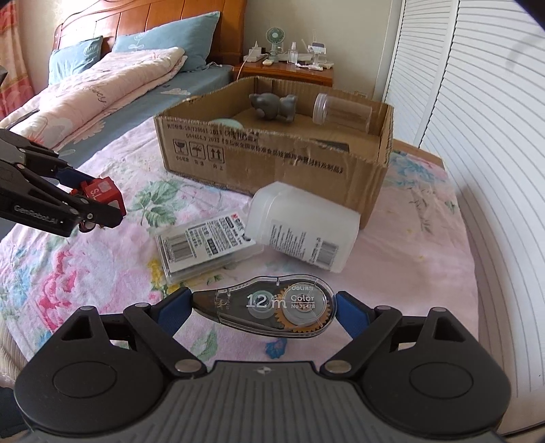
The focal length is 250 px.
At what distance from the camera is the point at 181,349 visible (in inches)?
2.50

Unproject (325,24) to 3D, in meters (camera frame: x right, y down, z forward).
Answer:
(0.340, -1.173, 1.027)

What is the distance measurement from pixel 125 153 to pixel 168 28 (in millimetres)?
1147

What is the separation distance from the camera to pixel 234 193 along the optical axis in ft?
0.907

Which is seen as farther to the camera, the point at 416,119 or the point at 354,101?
the point at 416,119

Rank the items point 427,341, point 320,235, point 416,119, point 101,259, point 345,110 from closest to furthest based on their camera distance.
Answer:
point 427,341 → point 320,235 → point 101,259 → point 345,110 → point 416,119

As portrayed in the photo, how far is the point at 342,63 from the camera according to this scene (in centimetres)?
118.7

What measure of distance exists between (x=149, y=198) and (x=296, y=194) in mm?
172

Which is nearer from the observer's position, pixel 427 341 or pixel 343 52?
pixel 427 341

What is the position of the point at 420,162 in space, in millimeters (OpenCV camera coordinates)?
(262, -121, 359)

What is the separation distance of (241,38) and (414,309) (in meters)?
1.434

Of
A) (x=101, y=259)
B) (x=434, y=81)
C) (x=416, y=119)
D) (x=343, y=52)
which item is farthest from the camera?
(x=343, y=52)

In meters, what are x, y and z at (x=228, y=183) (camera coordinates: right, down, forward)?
(-0.040, -0.055, 0.272)

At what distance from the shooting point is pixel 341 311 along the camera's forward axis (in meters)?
0.124

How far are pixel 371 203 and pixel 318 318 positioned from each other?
128mm

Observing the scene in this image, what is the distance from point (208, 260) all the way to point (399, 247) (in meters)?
0.182

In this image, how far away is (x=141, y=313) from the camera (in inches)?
3.24

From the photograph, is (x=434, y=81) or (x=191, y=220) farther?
(x=434, y=81)

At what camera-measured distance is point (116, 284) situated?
0.633ft

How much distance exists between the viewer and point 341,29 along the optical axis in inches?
40.55

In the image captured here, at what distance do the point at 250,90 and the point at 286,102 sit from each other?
0.098 metres

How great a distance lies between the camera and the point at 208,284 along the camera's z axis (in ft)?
0.656

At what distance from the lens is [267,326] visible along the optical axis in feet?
0.415
